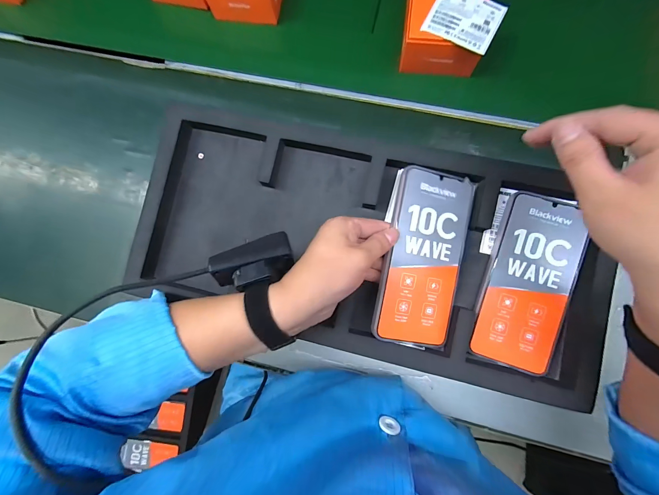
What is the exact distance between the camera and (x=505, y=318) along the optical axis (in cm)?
29.6

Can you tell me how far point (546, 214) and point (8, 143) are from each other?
73.9 centimetres

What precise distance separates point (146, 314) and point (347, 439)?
18.8cm

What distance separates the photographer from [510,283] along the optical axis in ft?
0.976

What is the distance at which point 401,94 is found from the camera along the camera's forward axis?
601 mm

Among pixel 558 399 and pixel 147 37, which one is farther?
pixel 147 37

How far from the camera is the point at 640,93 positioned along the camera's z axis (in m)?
0.452

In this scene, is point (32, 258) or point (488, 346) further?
point (32, 258)

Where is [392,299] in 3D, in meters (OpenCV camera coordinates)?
(0.062, 0.050, 0.288)

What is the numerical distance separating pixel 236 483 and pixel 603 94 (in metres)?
0.712

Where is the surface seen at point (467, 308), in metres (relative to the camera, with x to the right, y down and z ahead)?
(0.144, 0.064, 0.308)

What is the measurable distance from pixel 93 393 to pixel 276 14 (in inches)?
20.39

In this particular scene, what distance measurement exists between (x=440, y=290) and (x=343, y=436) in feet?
0.527

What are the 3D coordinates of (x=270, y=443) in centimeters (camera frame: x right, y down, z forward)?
(-4.2, 13.8, 20.9)

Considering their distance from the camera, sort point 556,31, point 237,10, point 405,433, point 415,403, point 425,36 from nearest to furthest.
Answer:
1. point 405,433
2. point 415,403
3. point 425,36
4. point 237,10
5. point 556,31

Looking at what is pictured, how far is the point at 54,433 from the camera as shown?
18.8cm

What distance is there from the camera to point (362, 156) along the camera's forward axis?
12.18 inches

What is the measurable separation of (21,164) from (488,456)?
1.404 metres

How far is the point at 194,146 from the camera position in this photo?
1.147ft

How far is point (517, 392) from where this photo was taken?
27.5 centimetres

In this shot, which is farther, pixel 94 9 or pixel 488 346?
pixel 94 9

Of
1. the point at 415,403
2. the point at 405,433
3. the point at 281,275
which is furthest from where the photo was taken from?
the point at 415,403

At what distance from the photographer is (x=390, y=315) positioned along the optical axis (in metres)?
0.288
